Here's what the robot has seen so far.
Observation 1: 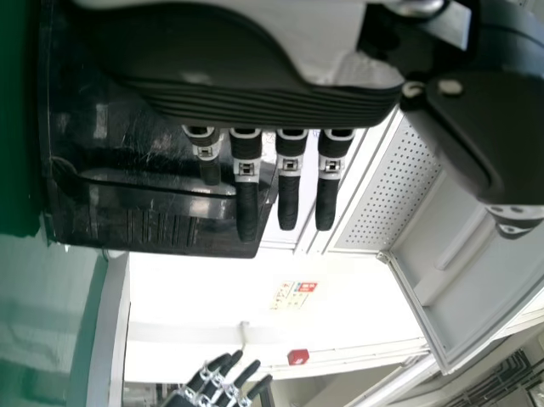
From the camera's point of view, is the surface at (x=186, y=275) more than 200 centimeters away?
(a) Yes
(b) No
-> b
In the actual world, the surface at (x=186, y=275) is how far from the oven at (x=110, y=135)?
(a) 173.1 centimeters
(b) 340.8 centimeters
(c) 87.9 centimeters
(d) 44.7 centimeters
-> c
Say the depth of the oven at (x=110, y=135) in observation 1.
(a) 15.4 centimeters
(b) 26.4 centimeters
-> b
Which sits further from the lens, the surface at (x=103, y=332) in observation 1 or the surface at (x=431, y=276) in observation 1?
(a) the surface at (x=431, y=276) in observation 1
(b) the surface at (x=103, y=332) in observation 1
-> a
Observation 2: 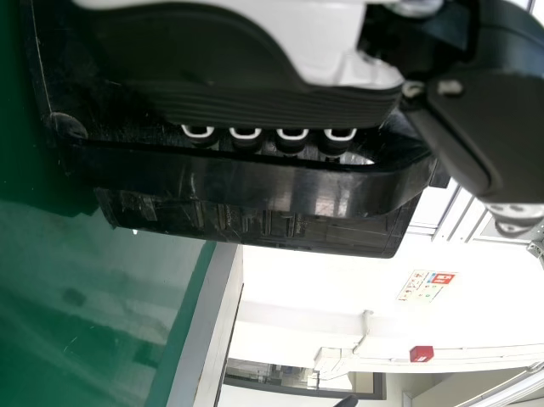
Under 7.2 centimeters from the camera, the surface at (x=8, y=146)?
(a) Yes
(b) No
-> b
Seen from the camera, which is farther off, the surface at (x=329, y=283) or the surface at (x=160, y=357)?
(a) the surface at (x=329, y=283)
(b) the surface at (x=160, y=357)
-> a
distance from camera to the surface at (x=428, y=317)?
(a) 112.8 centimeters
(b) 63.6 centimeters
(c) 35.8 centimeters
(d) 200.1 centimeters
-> a
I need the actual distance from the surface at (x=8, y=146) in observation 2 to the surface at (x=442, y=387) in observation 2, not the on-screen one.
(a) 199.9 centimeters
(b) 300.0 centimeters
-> b
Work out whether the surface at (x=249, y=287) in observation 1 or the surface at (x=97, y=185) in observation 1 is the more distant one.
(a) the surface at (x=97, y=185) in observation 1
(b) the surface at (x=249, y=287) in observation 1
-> b
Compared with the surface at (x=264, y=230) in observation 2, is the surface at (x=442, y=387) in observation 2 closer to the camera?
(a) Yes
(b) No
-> b
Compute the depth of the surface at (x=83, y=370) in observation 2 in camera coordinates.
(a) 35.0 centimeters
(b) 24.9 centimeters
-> b
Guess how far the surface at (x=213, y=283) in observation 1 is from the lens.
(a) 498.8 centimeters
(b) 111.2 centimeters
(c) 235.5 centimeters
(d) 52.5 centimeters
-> b
